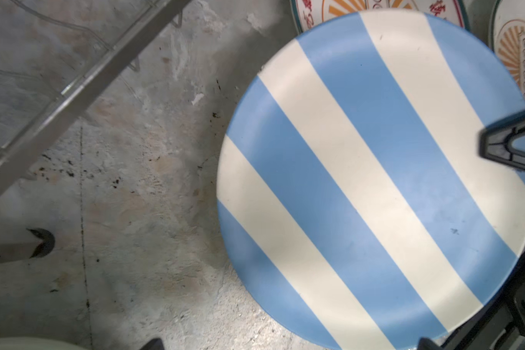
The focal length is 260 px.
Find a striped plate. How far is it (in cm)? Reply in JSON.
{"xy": [375, 227], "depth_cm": 17.1}
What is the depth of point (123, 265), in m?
0.17
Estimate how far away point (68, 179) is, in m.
0.16
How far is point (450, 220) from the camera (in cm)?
17.7
